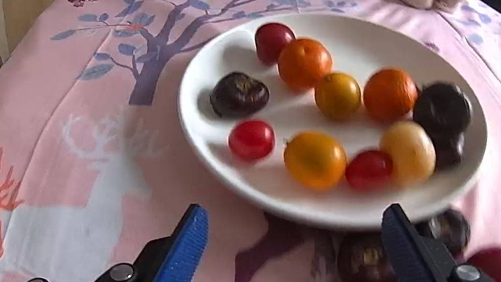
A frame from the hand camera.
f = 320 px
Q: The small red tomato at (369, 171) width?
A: 3.0 centimetres
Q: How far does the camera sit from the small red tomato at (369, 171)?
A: 19.7 centimetres
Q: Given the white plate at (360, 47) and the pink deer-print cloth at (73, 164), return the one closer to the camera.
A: the pink deer-print cloth
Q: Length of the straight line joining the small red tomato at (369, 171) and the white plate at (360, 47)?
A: 18.2 centimetres
